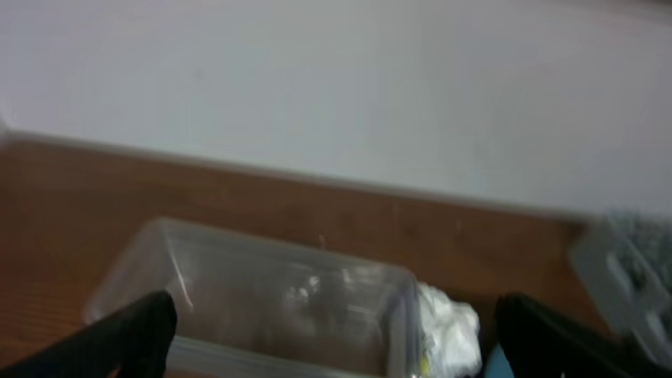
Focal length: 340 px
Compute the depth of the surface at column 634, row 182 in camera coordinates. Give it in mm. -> 625 mm
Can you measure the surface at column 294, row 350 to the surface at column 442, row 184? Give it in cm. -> 40.0 cm
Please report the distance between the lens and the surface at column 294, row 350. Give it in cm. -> 40.1 cm
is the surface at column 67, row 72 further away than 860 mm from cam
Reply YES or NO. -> NO
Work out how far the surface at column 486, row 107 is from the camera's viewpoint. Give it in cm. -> 53.3 cm
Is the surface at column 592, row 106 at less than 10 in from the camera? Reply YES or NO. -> NO
